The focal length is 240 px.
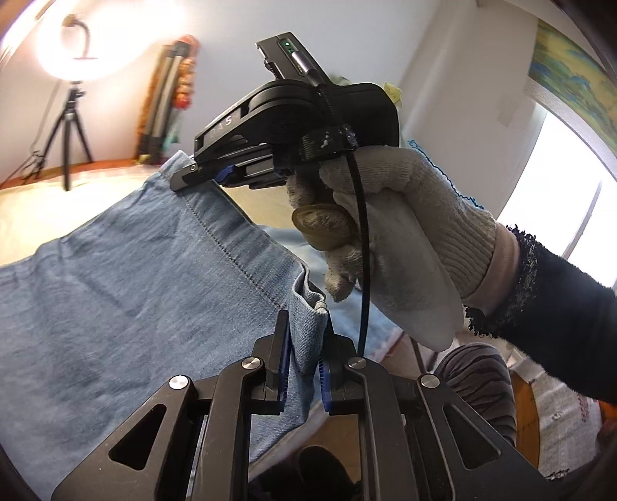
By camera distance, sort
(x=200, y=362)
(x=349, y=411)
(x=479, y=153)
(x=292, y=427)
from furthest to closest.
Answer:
1. (x=479, y=153)
2. (x=200, y=362)
3. (x=292, y=427)
4. (x=349, y=411)

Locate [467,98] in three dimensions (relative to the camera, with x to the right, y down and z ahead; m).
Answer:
(0.945, -0.921, 0.947)

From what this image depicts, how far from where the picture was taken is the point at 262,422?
0.385 ft

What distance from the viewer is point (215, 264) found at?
0.575 feet

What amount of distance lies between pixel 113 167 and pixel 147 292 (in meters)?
0.429

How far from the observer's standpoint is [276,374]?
0.074 meters

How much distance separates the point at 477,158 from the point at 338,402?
1539 mm

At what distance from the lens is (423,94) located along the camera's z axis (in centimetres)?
96.5

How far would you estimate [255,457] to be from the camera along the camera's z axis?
0.105 m

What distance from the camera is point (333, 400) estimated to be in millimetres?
67

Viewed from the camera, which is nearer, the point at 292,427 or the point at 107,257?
the point at 292,427

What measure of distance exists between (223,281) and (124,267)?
3.91 inches

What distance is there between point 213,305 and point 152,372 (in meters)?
0.073

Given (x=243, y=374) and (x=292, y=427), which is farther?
(x=292, y=427)

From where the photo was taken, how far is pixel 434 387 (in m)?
0.062

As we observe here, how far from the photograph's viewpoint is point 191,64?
36.8 centimetres

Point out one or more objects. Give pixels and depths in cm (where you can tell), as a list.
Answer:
- pants (135, 277): 16.9 cm
- bright window (559, 185)

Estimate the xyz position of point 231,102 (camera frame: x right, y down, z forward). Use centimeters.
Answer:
(-19.9, -40.9, 52.7)
